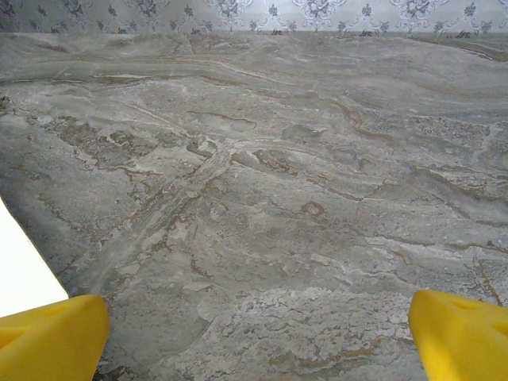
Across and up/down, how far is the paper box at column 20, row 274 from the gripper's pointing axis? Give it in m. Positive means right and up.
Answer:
[-0.137, -0.047]
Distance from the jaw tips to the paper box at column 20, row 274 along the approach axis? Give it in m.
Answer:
0.071
